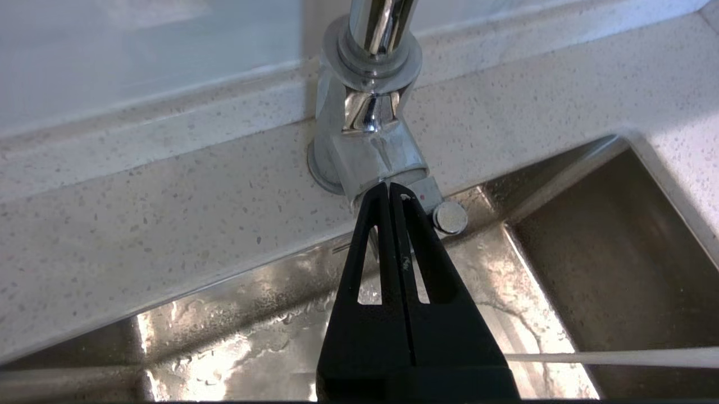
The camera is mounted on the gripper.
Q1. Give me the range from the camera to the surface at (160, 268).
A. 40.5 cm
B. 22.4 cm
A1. B

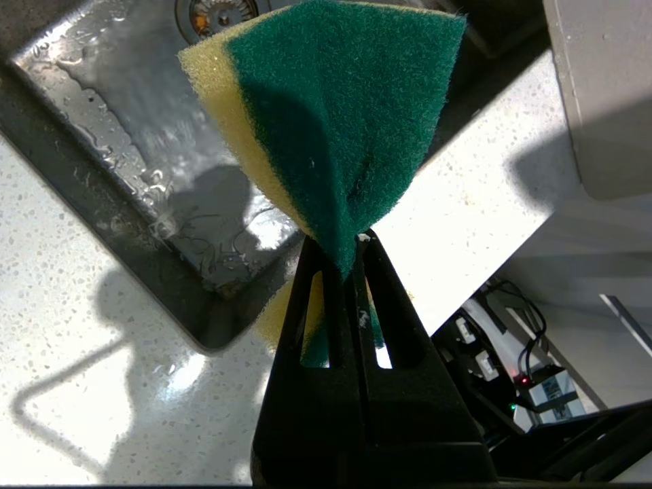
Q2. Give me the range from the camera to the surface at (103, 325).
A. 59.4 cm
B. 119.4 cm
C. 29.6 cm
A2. C

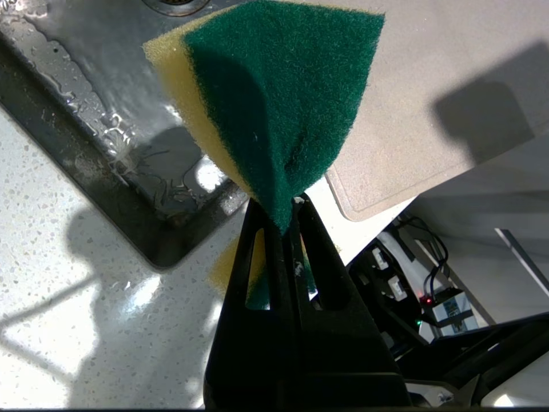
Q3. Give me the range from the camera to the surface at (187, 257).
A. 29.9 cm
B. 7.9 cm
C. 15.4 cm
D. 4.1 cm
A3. A

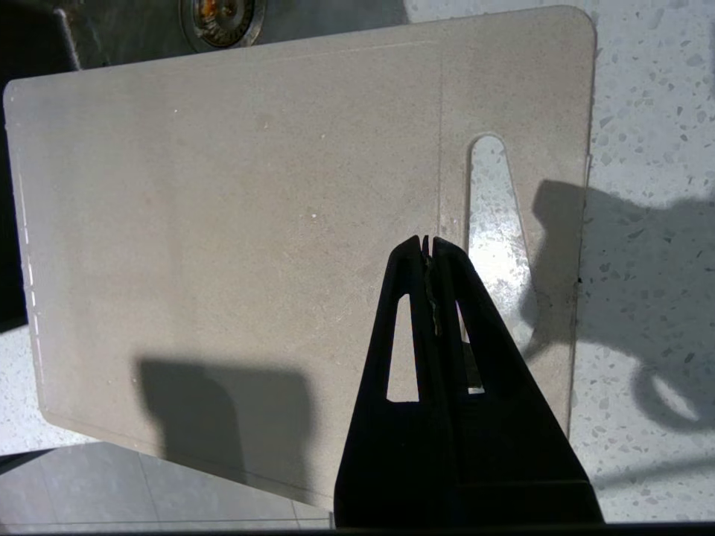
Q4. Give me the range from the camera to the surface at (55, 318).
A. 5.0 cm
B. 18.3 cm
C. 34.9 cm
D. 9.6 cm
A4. C

